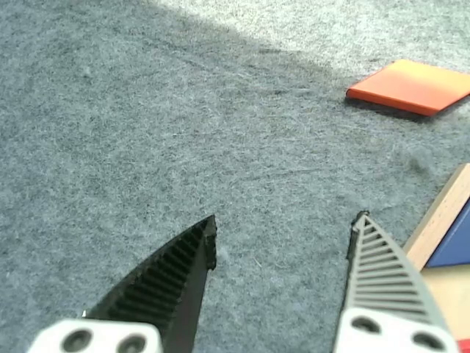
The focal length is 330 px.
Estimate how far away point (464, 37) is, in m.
0.193
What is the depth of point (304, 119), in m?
0.185
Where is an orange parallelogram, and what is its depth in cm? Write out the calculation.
Location: (420, 88)
Edges: (404, 109), (415, 62)
Size in pixels = √((415 − 404)² + (109 − 62)²) = 48 px
Physical size ≈ 2.7 cm
Distance from the camera = focal length × physical size / size in pixels = 330 × 2.7 / 48 = 18.6 cm
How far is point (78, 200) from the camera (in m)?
0.179
